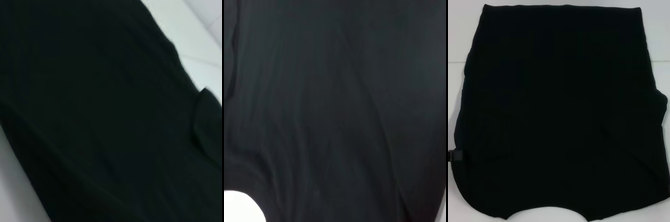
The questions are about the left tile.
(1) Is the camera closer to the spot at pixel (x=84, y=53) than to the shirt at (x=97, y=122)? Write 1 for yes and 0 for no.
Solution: 0
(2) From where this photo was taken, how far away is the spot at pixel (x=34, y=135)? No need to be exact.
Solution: Approximately 26 cm.
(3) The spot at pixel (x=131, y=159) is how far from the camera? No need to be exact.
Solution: That's 35 cm.
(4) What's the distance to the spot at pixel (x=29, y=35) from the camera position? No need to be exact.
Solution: About 37 cm from the camera.
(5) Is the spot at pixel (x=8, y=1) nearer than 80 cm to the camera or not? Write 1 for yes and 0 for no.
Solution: 1
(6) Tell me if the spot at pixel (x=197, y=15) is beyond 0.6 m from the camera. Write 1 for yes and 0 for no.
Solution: 1
